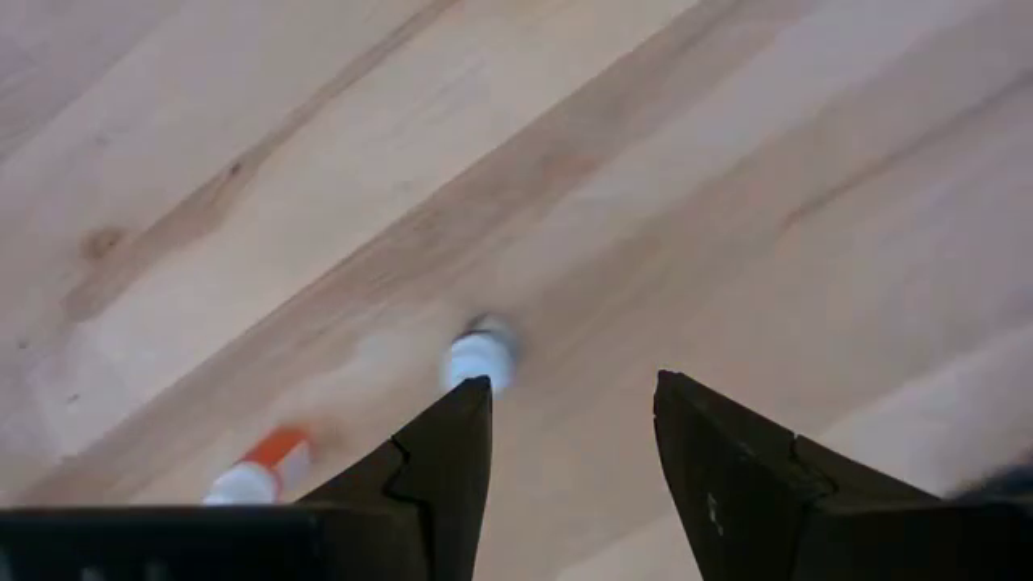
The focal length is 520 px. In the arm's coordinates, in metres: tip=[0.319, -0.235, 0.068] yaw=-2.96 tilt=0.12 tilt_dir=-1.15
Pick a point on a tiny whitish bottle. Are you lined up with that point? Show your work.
Tiny whitish bottle: at (480, 355)
Going straight down, the gripper lands at: (558, 309)
Gap right in the image: about -0.024 m
Gap up in the image: about -0.010 m
Image right, in the arm's axes = (cos(yaw), sin(yaw)) = (cos(-2.96), sin(-2.96)) = (-0.984, -0.181)
Image up, in the arm's axes = (-sin(yaw), cos(yaw)) = (0.181, -0.984)
Move = gap right * image right + gap up * image up = -0.024 * (-0.984, -0.181) + (-0.010) * (0.181, -0.984) = (0.022, 0.014) m
Goal = tip + move = (0.319, -0.235) + (0.022, 0.014) = (0.341, -0.221) m
Length of the move = sqrt(0.022^2 + 0.014^2) = 0.026 m
Lined up (within 0.02 m)? 0.026 >= 0.02, so no
